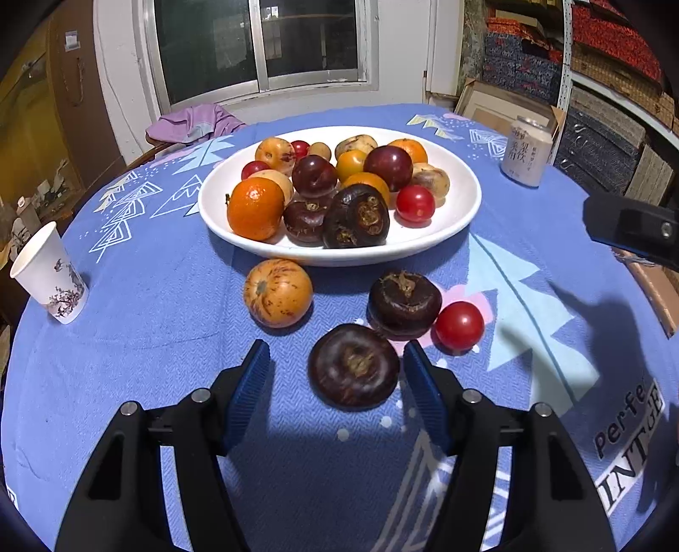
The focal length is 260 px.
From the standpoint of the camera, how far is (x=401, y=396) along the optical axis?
12.1 cm

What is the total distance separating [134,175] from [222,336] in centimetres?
45.4

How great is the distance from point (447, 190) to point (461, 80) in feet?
5.000

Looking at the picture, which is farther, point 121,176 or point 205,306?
point 121,176

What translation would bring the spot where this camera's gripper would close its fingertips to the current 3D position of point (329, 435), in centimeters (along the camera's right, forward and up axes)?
(-0.3, -2.1, -4.0)

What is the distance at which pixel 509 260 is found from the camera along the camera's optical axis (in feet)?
0.592

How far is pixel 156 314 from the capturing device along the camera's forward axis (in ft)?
0.524

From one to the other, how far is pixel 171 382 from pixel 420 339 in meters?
0.151

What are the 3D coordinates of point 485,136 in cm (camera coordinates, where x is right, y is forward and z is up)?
(28.7, 38.7, 27.5)

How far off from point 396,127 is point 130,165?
38.98 inches

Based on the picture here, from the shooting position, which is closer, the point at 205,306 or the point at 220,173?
the point at 205,306

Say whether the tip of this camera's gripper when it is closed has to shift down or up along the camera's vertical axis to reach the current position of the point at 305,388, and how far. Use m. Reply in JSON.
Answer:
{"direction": "down", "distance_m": 0.021}

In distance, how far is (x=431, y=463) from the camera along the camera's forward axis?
0.096 meters

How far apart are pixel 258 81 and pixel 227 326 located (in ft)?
4.541

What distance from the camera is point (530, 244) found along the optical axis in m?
0.193

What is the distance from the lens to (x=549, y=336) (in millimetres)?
132

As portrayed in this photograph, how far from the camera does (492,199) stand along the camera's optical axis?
244mm

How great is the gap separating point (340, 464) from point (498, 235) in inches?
8.55

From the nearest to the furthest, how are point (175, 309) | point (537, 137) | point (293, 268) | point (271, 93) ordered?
point (293, 268) → point (175, 309) → point (537, 137) → point (271, 93)

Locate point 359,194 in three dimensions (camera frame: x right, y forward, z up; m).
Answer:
(0.015, 0.154, 0.052)

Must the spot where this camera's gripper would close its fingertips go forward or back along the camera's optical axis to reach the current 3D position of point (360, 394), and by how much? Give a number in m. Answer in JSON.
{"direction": "back", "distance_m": 0.023}

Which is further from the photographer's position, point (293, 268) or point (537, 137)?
point (537, 137)

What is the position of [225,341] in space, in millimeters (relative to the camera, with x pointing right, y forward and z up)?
(-66, 145, -37)

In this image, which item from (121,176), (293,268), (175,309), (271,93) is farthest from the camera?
(271,93)

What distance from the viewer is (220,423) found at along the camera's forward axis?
0.067 meters

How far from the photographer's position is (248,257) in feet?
0.629

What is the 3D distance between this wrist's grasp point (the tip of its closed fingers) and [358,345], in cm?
1.8
